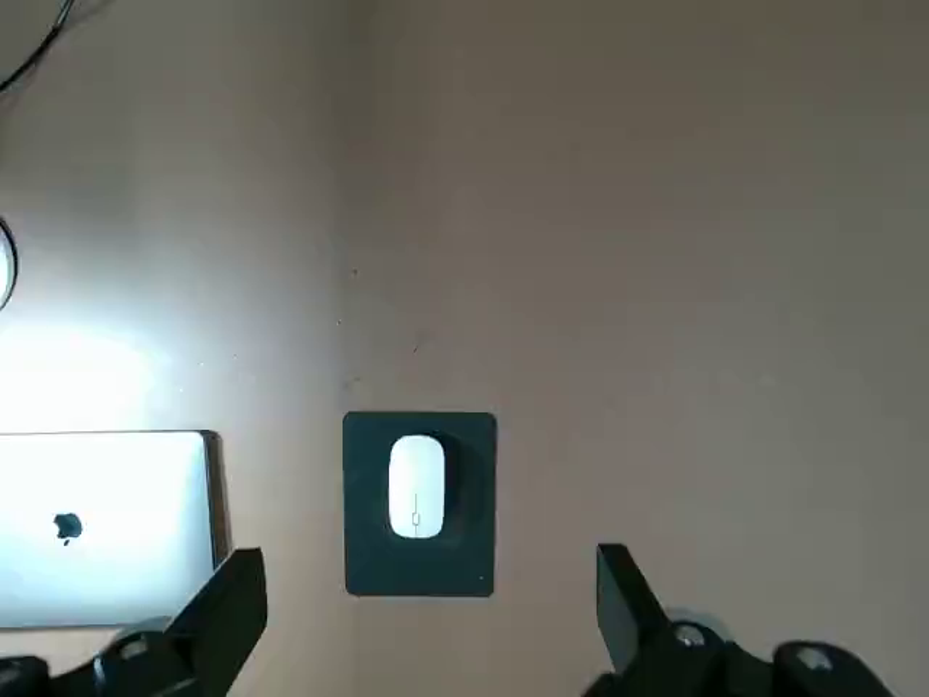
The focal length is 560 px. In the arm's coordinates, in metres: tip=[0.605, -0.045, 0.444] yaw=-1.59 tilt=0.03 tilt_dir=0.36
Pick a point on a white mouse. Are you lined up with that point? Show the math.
White mouse: pixel (417, 456)
Going straight down, the gripper lands at: (463, 364)
Offset right in the image ≈ -0.047 m
Offset up in the image ≈ -0.091 m
Image right, in the arm's axes = (cos(yaw), sin(yaw)) = (cos(-1.59), sin(-1.59)) = (-0.019, -1.000)
Image up, in the arm's axes = (-sin(yaw), cos(yaw)) = (1.000, -0.019)
Move = offset right · image right + offset up · image up = -0.047 · (-0.019, -1.000) + (-0.091) · (1.000, -0.019) = (-0.090, 0.049) m
Target = tip + move = (0.605, -0.045) + (-0.090, 0.049) = (0.515, 0.004) m
Distance to move = √((-0.090)² + 0.049²) = 0.102 m
Lined up (within 0.02 m)? 0.102 ≥ 0.02, so no
